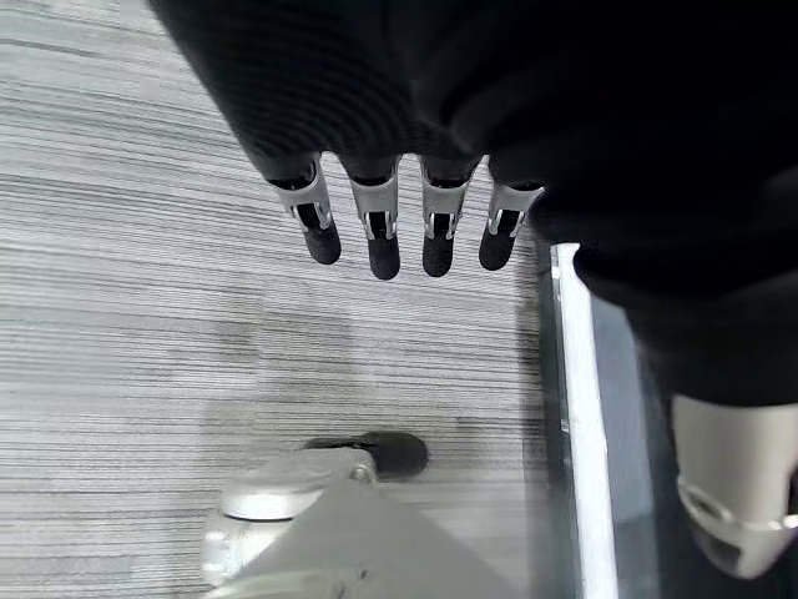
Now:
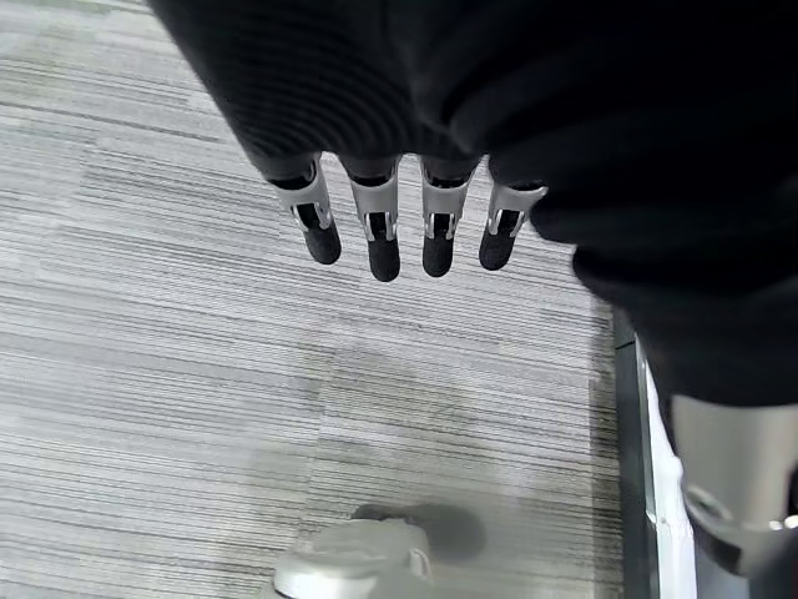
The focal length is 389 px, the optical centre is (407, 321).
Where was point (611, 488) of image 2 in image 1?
[536, 400]
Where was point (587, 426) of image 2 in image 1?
[514, 348]
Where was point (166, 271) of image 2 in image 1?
[51, 212]
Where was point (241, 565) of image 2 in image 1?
[191, 510]
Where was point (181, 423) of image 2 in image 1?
[101, 380]
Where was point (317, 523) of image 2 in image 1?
[264, 461]
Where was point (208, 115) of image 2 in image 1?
[79, 19]
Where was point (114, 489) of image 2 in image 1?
[39, 452]
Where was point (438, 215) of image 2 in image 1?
on the gripper
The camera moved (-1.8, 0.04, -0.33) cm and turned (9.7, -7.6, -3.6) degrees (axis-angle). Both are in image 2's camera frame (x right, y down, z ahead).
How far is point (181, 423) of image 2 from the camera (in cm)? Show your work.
Match in image 1: (101, 380)
Lens distortion: small
Corrected for the turn = (101, 380) rotated by (-9.7, 7.6, 3.6) degrees = (164, 424)
Shift in x = 164 − 181 = -17 px
Pixels from centre = 164 − 407 = -243 px
Depth = (focal length × move right − pixels from centre × move ahead) ÷ shift = (389 × (-1.8) − (-243) × (-0.33)) ÷ (-17) = (-700.2 − 80.19) ÷ (-17) = -780.39 ÷ (-17) = 45.9 cm
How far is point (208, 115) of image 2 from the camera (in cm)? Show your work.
Match in image 1: (79, 19)
Lens distortion: small
Corrected for the turn = (79, 19) rotated by (-9.7, 7.6, 3.6) degrees = (199, 118)
Shift in x = 199 − 208 = -9 px, too small to triangulate
Depth ≈ 57.8 cm
